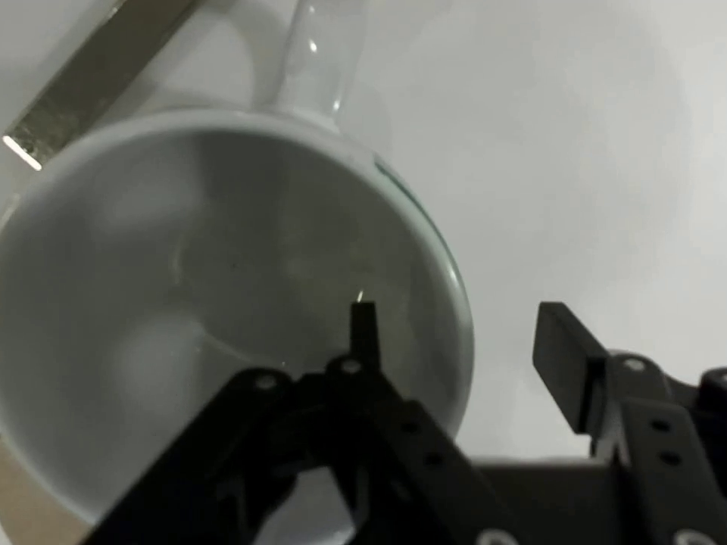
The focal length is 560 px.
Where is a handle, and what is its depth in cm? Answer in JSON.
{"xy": [324, 44], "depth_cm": 19.0}
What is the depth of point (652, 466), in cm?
8.5
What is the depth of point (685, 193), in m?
0.207
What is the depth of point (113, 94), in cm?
18.1
